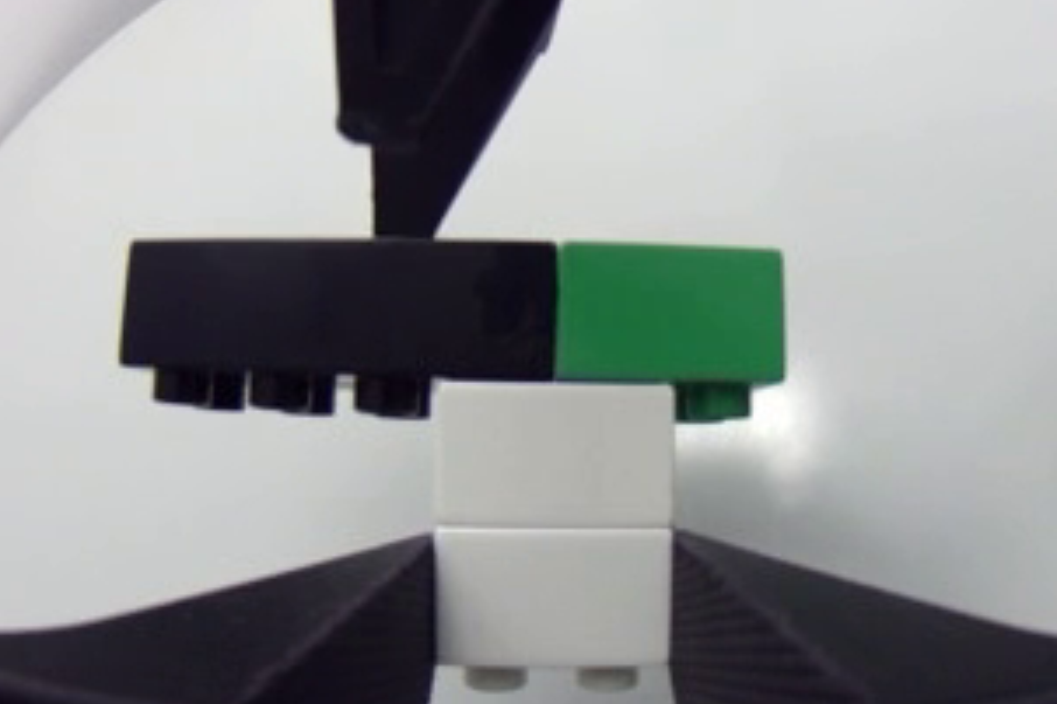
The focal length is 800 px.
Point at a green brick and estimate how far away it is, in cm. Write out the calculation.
Position in the image: (666, 309)
Endpoints: (558, 311), (782, 315)
Span in the image = √((782 - 558)² + (315 - 311)²) = 224 px
Physical span ≈ 3.2 cm
Distance from the camera = focal length · physical span / span in the image = 800 · 3.2 / 224 = 11.4 cm
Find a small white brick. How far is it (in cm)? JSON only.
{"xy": [551, 593], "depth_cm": 10.1}
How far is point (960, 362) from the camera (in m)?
0.278
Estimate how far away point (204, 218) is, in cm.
44.6
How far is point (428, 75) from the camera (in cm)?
10.0
